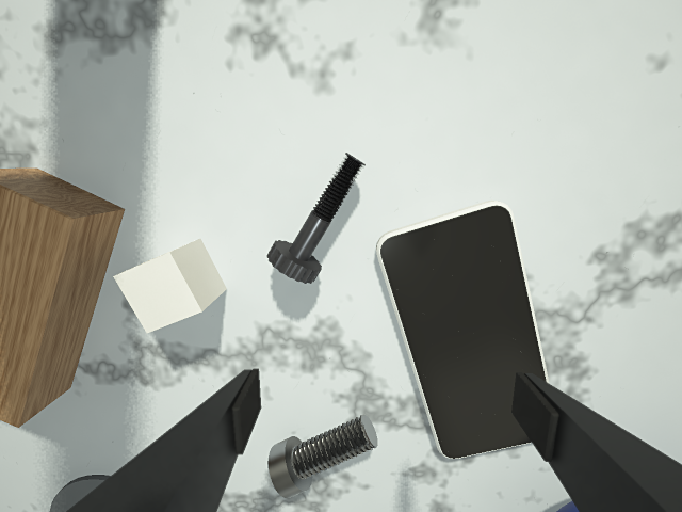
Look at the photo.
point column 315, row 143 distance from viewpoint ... 18 cm
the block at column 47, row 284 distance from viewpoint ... 17 cm
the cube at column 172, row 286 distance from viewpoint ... 17 cm
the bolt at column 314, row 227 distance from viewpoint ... 17 cm
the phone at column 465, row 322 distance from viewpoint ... 19 cm
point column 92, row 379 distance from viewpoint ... 23 cm
